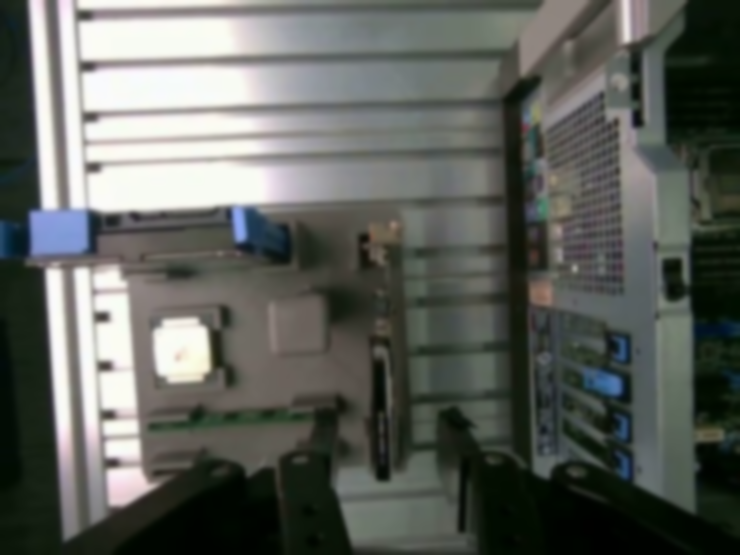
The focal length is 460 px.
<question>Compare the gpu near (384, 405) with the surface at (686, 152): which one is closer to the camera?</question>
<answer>the gpu near (384, 405)</answer>
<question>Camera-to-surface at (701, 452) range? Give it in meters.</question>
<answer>0.366m</answer>
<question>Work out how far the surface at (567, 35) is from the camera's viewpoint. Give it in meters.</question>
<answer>0.259m</answer>
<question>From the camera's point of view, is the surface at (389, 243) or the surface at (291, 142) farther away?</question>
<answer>the surface at (291, 142)</answer>
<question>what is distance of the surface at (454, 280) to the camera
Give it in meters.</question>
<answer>0.378m</answer>
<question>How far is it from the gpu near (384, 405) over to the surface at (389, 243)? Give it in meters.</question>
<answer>0.112m</answer>
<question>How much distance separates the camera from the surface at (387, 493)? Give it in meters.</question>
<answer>0.381m</answer>
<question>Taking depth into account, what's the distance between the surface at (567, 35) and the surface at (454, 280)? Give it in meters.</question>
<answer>0.189m</answer>
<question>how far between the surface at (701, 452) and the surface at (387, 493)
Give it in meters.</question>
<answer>0.258m</answer>
